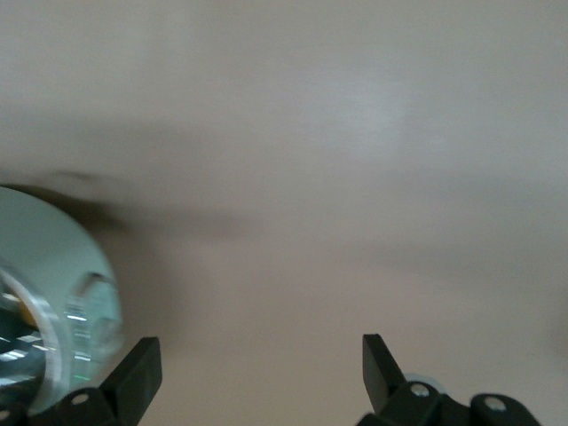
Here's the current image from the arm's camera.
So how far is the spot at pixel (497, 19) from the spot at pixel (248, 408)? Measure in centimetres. 58.4 cm
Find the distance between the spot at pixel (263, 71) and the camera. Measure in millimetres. 368 mm
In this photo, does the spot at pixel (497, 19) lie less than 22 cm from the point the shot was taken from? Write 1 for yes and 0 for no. 0
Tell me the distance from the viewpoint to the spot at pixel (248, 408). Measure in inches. 19.1 in
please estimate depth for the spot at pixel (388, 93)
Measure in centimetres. 39.0 cm
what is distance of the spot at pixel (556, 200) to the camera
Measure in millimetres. 455 mm
